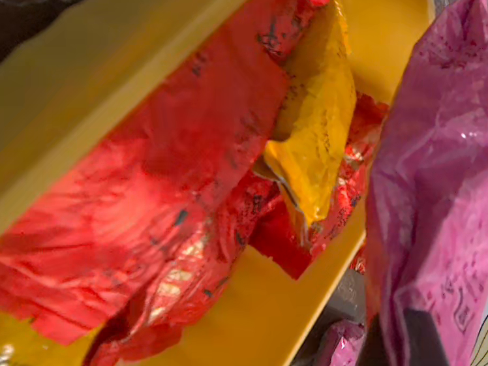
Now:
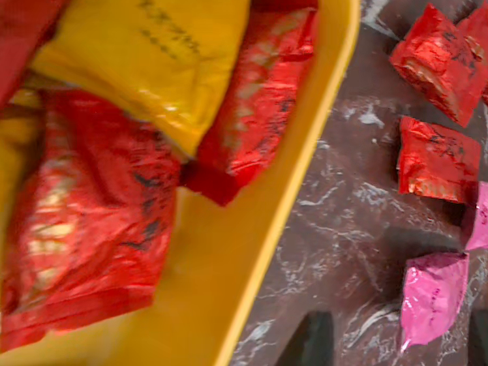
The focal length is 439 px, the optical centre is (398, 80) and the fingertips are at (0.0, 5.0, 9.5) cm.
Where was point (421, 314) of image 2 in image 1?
out of view
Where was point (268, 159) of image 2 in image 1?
[328, 244]
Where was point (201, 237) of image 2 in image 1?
[245, 295]
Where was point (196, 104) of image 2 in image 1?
[322, 199]
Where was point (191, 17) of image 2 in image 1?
[336, 126]
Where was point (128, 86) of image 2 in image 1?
[298, 182]
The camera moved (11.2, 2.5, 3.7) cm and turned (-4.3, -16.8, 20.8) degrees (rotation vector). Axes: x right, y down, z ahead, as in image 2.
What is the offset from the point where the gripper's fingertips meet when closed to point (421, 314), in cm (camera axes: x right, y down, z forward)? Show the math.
Match in image 1: out of view, so can't triangulate
Estimated depth ≈ 31.9 cm
Right of the camera ≈ 1.7 cm
Down from the camera ≈ 15.9 cm
From the fingertips = (right, down, depth) - fingertips = (1.7, 15.9, 31.9) - (0.0, 5.0, 9.5) = (1.7, 10.9, 22.4) cm
Would the fingertips close on that exact spot? no
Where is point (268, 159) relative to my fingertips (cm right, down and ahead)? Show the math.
Match in image 1: (328, 244)
Lens distortion: small
Corrected for the turn = (328, 244) rotated by (4.3, 16.8, -20.8) degrees = (512, 201)
Shift in x = 512 - 268 = 244 px
Pixels from centre = 512 - 398 = 114 px
Depth = (focal length · move right - pixels from centre · move ahead) / shift = (439 · 11.2 - 114 · 3.7) / 244 = (4916.8 - 421.8) / 244 = 4495 / 244 = 18.4 cm
Right of the camera ≈ -5.4 cm
Down from the camera ≈ 3.1 cm
From the fingertips = (right, down, depth) - fingertips = (-5.4, 3.1, 18.4) - (0.0, 5.0, 9.5) = (-5.4, -1.9, 8.9) cm
Would the fingertips close on that exact spot? no
